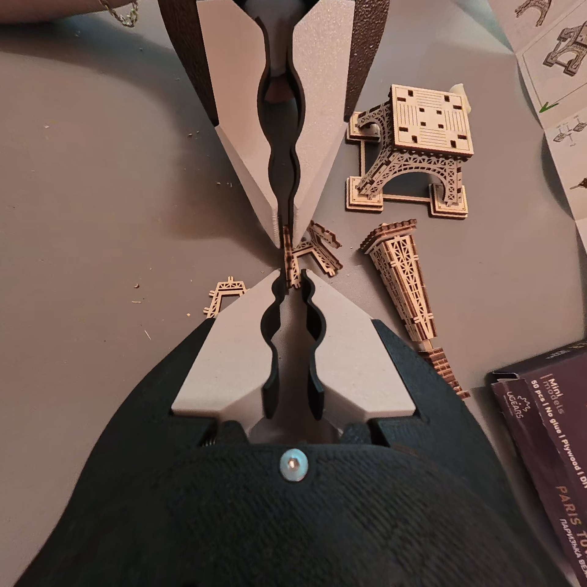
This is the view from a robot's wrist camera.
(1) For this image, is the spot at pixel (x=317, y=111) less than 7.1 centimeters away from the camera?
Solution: no
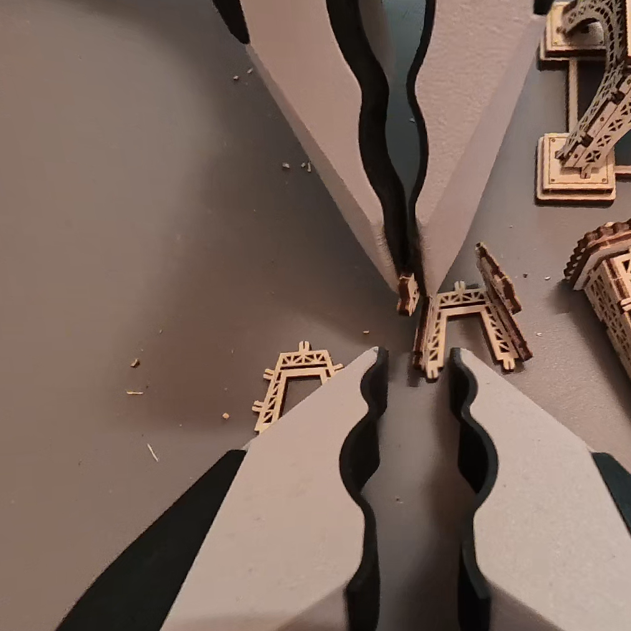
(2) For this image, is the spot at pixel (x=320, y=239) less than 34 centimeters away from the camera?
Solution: yes
